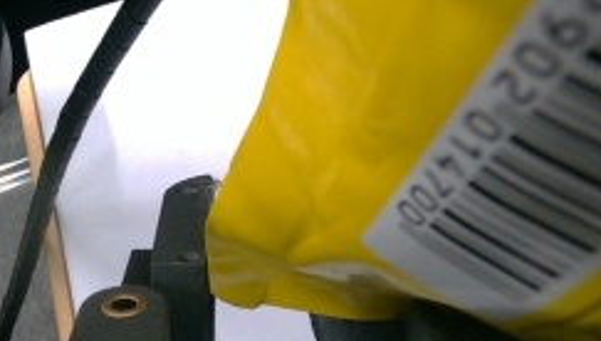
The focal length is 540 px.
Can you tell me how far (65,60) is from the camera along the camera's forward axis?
0.30 metres

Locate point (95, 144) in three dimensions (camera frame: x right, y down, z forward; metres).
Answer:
(-0.102, -0.013, 0.256)

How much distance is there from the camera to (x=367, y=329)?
0.08 metres

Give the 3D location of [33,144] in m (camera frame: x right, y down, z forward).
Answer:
(-0.146, -0.015, 0.276)

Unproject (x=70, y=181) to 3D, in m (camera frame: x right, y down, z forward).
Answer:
(-0.109, 0.005, 0.242)

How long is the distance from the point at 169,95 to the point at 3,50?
3.37 inches

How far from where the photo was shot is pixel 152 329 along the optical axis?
65 mm

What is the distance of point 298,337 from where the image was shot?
19.3cm

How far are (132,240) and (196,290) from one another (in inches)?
5.99

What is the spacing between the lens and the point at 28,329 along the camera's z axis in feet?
2.93

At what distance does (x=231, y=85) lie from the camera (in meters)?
0.28

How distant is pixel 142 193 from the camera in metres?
0.24

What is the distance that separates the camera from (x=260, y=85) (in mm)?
278

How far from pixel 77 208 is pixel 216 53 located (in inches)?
4.62

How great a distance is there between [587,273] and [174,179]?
20.3 cm

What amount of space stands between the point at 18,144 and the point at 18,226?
23.8cm

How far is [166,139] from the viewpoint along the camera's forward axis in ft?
0.84

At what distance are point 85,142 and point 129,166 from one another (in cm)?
3.1
